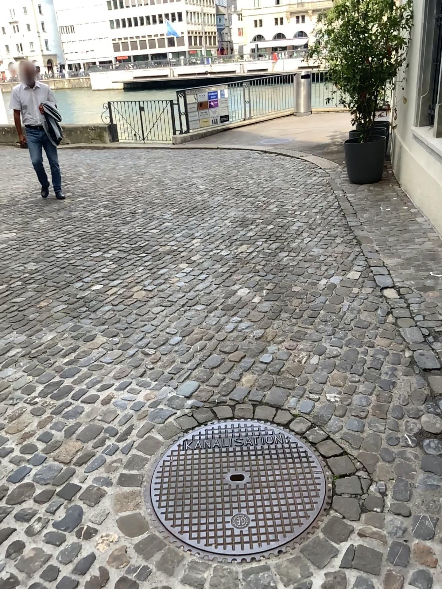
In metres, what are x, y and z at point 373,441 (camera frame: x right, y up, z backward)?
(0.65, -0.66, -2.09)

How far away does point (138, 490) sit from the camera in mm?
1918

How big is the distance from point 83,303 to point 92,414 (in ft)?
4.44

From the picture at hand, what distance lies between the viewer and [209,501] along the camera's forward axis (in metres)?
1.85

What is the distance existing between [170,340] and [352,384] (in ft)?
3.65

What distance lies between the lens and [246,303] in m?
3.43

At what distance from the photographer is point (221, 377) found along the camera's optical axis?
2.61 meters

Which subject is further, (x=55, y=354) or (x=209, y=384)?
(x=55, y=354)

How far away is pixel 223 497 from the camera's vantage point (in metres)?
1.87

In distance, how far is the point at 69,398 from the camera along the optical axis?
98.6 inches

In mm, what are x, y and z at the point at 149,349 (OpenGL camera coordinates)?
(-418, -366, -2904)

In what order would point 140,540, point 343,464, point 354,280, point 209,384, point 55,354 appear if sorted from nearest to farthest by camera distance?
1. point 140,540
2. point 343,464
3. point 209,384
4. point 55,354
5. point 354,280

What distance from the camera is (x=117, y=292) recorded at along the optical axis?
147 inches

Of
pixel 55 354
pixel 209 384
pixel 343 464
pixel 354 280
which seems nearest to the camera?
pixel 343 464

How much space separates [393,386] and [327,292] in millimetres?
1182

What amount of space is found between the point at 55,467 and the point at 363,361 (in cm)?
164

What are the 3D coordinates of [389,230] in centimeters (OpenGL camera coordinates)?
(163, 56, -472)

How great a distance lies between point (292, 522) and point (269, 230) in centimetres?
350

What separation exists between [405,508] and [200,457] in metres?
0.81

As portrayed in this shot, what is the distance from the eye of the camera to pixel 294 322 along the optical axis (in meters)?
3.13

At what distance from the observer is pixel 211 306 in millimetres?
3420

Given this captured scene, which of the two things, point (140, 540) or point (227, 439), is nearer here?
point (140, 540)

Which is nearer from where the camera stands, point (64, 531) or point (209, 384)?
point (64, 531)
